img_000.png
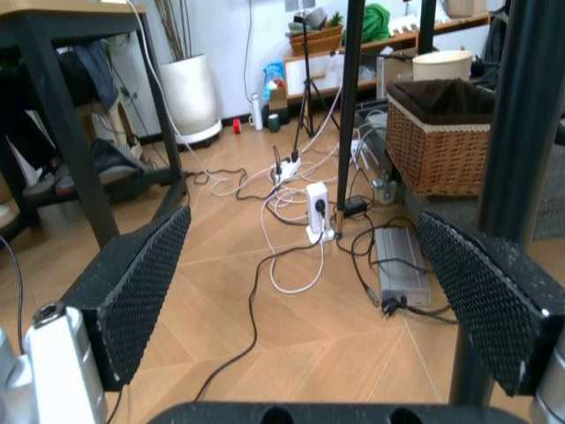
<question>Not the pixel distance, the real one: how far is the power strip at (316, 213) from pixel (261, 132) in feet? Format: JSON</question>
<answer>{"result_ft": 4.3}</answer>
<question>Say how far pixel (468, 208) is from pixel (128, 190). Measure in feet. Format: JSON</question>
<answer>{"result_ft": 5.3}</answer>
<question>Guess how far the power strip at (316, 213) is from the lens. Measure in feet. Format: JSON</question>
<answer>{"result_ft": 3.5}</answer>
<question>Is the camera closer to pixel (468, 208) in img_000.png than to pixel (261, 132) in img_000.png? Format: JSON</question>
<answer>{"result": true}</answer>
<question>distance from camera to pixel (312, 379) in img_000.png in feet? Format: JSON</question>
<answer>{"result_ft": 2.3}</answer>
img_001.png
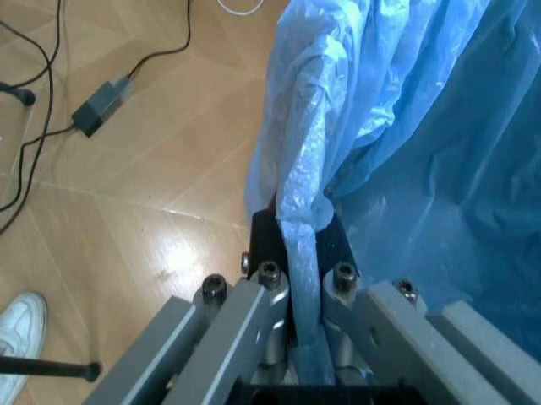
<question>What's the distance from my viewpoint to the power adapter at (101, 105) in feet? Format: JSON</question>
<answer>{"result_ft": 2.5}</answer>
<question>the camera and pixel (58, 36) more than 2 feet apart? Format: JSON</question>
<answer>{"result": true}</answer>
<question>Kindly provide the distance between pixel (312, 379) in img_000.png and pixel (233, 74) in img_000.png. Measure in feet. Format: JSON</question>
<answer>{"result_ft": 6.9}</answer>
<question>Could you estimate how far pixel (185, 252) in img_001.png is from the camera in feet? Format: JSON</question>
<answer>{"result_ft": 2.5}</answer>
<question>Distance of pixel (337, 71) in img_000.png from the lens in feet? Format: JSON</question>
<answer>{"result_ft": 6.9}</answer>
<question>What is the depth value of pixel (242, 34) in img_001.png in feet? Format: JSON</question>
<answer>{"result_ft": 3.0}</answer>
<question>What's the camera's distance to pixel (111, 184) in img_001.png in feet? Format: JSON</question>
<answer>{"result_ft": 2.4}</answer>
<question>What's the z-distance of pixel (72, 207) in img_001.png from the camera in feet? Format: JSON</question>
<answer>{"result_ft": 2.3}</answer>
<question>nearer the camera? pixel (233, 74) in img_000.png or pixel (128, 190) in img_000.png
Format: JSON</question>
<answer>{"result": "pixel (128, 190) in img_000.png"}</answer>
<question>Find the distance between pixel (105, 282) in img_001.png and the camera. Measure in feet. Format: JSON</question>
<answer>{"result_ft": 2.3}</answer>
